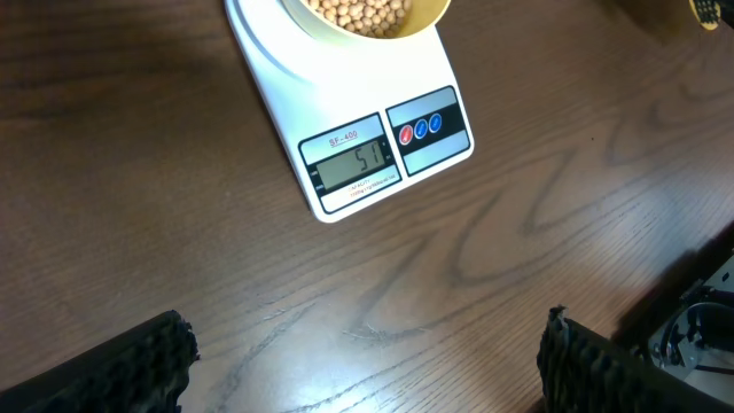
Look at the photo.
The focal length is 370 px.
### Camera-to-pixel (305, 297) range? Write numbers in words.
twenty-seven centimetres

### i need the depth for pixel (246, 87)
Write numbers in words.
twenty-six centimetres

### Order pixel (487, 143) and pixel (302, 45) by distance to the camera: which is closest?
pixel (302, 45)

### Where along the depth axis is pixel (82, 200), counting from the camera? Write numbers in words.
twenty-two centimetres

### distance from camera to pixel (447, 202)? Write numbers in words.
thirty-two centimetres

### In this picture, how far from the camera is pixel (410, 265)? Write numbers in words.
thirty-one centimetres

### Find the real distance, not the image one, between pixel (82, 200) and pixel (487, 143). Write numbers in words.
thirty-one centimetres

